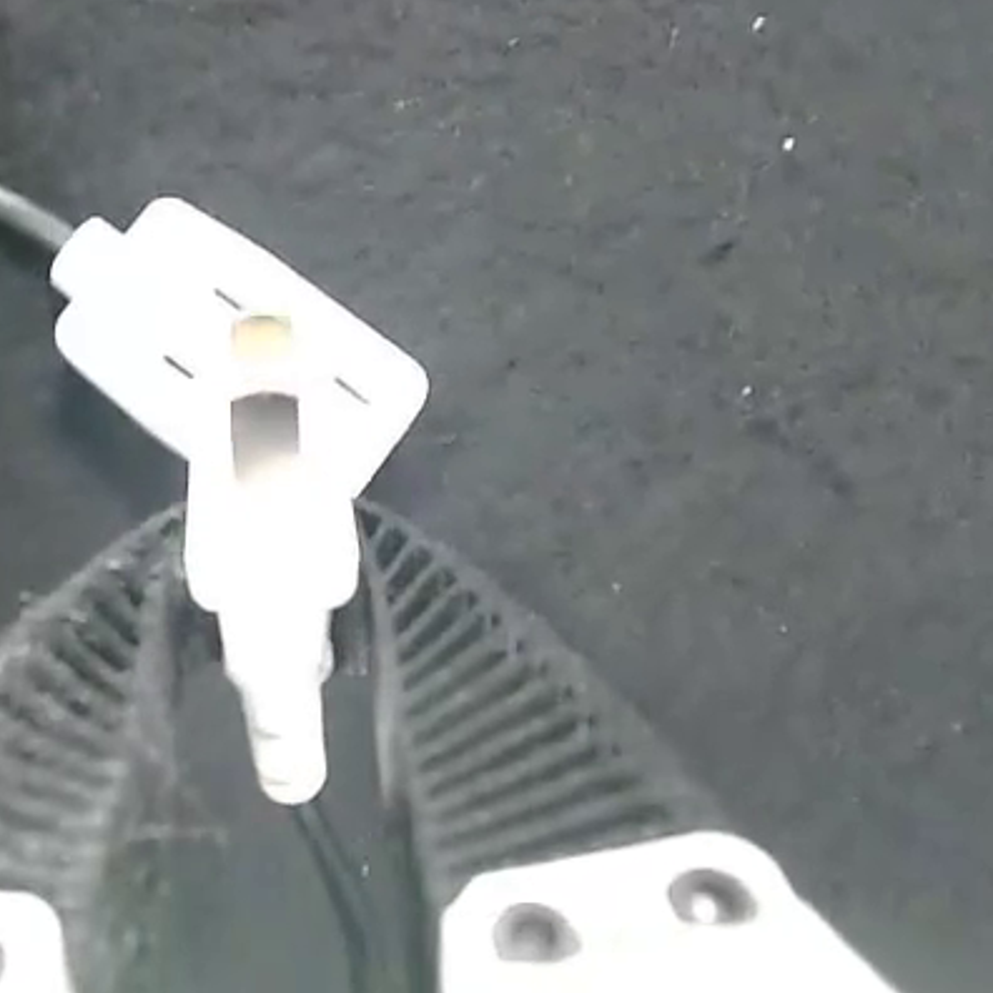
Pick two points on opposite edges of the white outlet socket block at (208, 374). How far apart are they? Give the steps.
Real size ≈ 3.1 cm
Endpoints: (160, 441), (287, 267)
Size in pixels = √((287 − 160)² + (441 − 267)²) = 215 px
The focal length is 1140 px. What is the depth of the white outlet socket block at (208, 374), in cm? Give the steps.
Depth = focal length × real size / size in pixels = 1140 × 3.1 / 215 = 16.4 cm
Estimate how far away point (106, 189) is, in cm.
18.1
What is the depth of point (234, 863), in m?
0.17
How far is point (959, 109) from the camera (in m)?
0.21
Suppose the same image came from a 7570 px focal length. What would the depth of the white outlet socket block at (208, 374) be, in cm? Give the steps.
Depth = focal length × real size / size in pixels = 7570 × 3.1 / 215 = 109.1 cm
